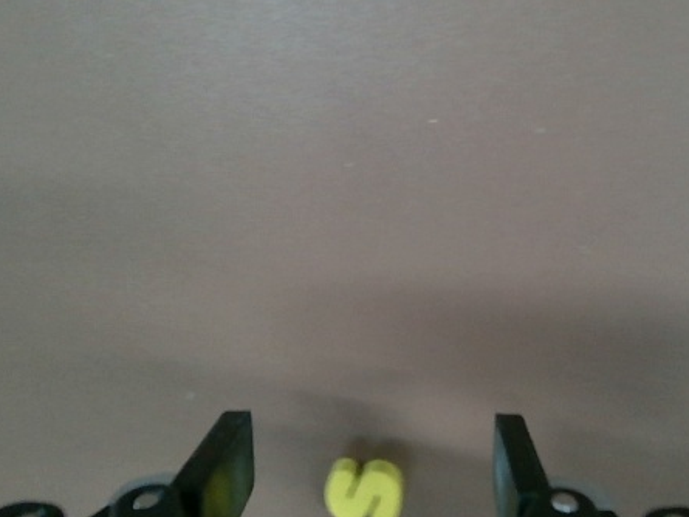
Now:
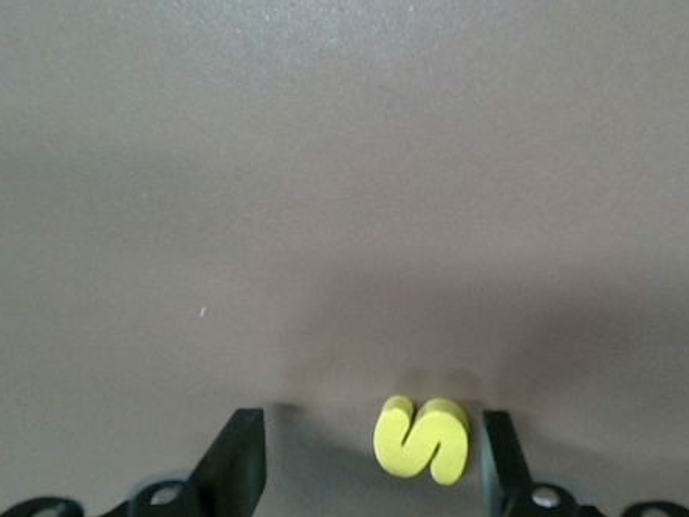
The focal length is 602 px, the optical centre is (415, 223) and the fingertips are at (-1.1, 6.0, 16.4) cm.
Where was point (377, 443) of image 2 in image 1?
[327, 493]
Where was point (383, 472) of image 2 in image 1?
out of view
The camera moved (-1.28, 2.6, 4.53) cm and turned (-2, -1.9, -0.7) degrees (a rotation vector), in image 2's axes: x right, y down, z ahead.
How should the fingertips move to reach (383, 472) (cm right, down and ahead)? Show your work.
In image 1: out of view, so can't triangulate
Depth ≈ 16.4 cm
Right of the camera = (x - centre x) · depth / focal length = (383 - 415) · 16.4 / 602 = -0.9 cm
Down from the camera = (y - centre y) · depth / focal length = (472 - 223) · 16.4 / 602 = 6.8 cm
Offset = (right, down, depth) - fingertips = (-0.9, 6.8, 16.4) - (-1.1, 6.0, 16.4) = (0.2, 0.8, 0.0) cm
Between the fingers? yes
